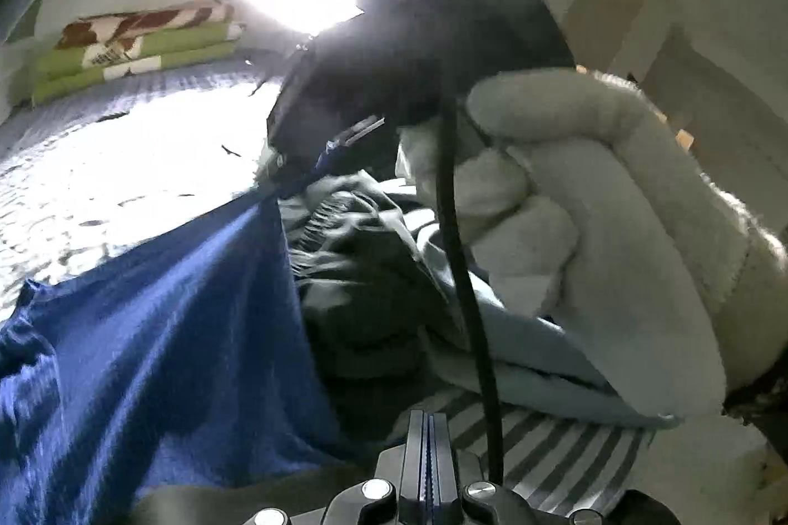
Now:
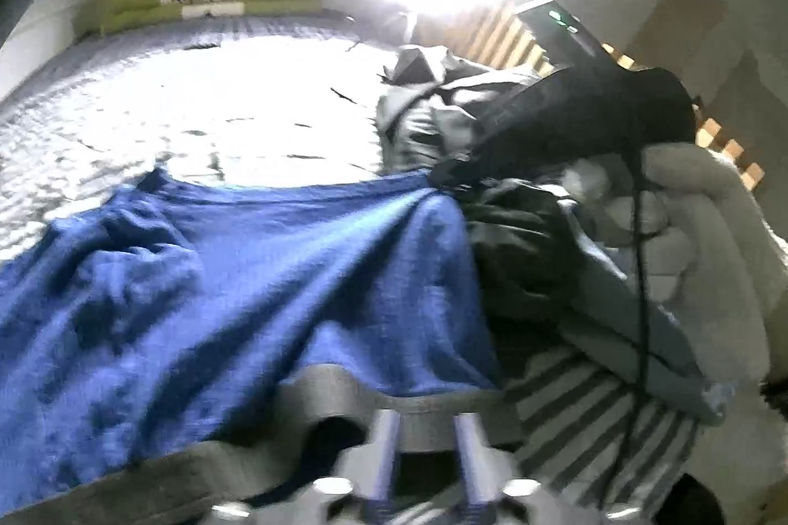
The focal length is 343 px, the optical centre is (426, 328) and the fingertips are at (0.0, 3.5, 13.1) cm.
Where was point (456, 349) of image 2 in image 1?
[294, 428]
